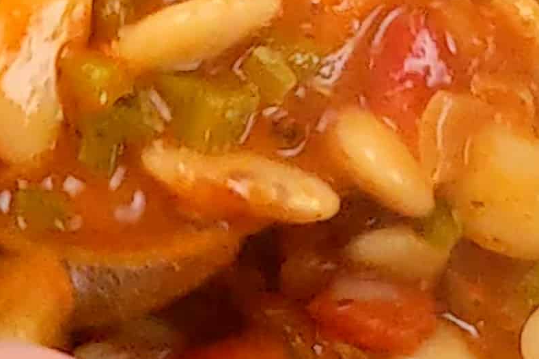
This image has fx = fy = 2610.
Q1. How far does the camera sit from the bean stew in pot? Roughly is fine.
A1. 0.39 m

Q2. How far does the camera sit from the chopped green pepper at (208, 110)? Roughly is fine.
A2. 0.38 m

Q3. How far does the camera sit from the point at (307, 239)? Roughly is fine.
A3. 0.38 m

